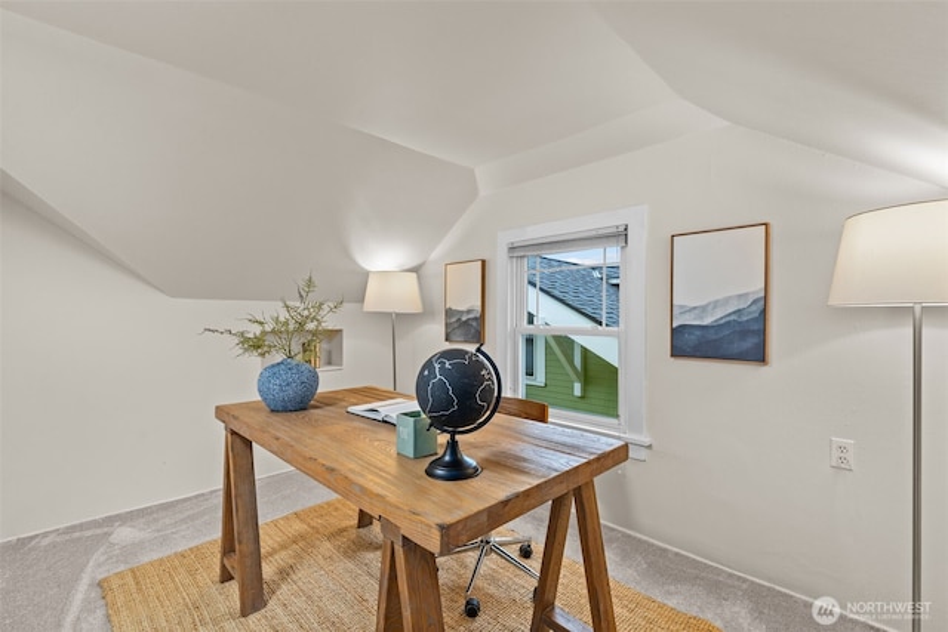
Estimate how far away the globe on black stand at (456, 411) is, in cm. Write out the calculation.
Endpoints: (454, 347), (466, 479)
True size ≈ 33.4 cm
Apparent size = √((466 - 454)² + (479 - 347)²) = 133 px
Focal length ≈ 430 px
Distance = focal length × true size / apparent size = 430 × 33.4 / 133 = 108.0 cm
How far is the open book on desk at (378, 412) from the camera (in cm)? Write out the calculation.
Endpoints: (348, 412), (416, 401)
True size ≈ 28.5 cm
Apparent size = √((416 - 348)² + (412 - 401)²) = 69 px
Distance = focal length × true size / apparent size = 430 × 28.5 / 69 = 177.6 cm
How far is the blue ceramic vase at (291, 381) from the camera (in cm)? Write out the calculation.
Endpoints: (256, 384), (319, 384)
True size ≈ 26.1 cm
Apparent size = 319 - 256 = 63 px
Distance = focal length × true size / apparent size = 430 × 26.1 / 63 = 178.1 cm
